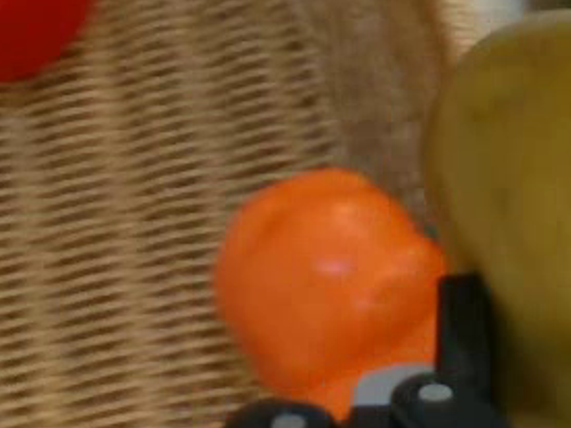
**Question:** distance from camera to the point at <509, 387>? (Unit: m)
**Answer:** The distance between the lens and the point at <509, 387> is 0.173 meters.

**Question:** Which is more close to camera, the point at <528, 338> or the point at <282, 174>?
**Answer:** For the point at <528, 338> versus the point at <282, 174>, closer to the camera is the point at <528, 338>.

**Question:** Determine whether the point at <181, 40> is positioned at a distance of less than 0.6 meters from the camera. Answer yes or no.
**Answer:** yes

**Question:** What's the depth to the point at <549, 36>? (Unit: m)
**Answer:** Measured from the camera, the point at <549, 36> is 0.187 meters away.

**Question:** Identify whichever of the point at <427, 19> and the point at <462, 346> lies farther from the camera.
**Answer:** Comparing the point at <427, 19> with the point at <462, 346>, the object at greater depth is the point at <427, 19>.

